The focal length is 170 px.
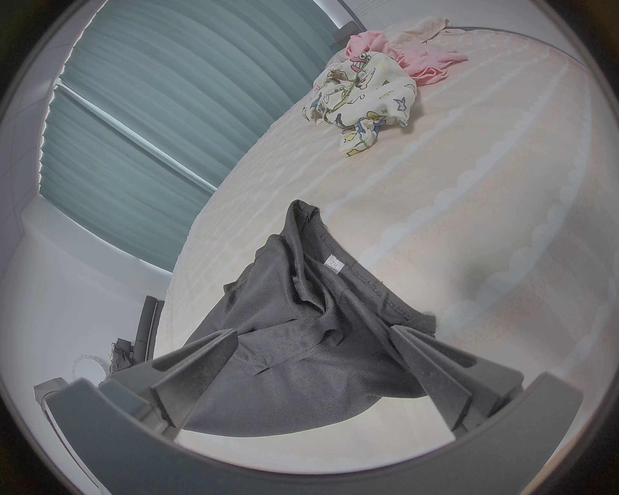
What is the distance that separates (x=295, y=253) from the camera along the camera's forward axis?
16.5 centimetres

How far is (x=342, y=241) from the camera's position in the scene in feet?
0.541

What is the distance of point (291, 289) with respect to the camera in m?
0.144

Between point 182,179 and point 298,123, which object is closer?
point 298,123

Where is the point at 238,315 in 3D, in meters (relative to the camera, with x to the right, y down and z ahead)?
(-0.084, 0.081, 0.181)

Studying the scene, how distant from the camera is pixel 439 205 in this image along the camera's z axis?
0.113 m

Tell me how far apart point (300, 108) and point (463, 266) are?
87.2 cm

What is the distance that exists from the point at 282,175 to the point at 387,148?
0.755 ft

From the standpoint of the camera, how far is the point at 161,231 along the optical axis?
1.571m

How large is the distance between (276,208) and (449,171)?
0.256 metres

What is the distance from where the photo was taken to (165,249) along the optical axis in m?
1.754

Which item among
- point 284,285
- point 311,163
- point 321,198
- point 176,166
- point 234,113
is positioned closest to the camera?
point 284,285

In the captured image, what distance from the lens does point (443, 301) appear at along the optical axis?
88 mm

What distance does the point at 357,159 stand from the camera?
0.678ft

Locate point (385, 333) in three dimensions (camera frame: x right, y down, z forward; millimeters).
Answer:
(51, 56, 97)

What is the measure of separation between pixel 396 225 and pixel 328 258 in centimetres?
7.2

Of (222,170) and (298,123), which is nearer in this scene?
(298,123)

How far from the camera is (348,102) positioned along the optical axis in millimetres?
212

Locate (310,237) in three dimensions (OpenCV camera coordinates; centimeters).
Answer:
(0.2, -1.2, 19.0)

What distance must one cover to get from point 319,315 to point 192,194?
183.3 centimetres

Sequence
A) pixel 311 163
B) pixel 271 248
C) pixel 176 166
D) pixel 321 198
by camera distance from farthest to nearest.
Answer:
1. pixel 176 166
2. pixel 311 163
3. pixel 321 198
4. pixel 271 248

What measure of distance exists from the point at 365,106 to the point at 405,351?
0.273m

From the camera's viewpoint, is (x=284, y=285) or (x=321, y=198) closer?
(x=284, y=285)
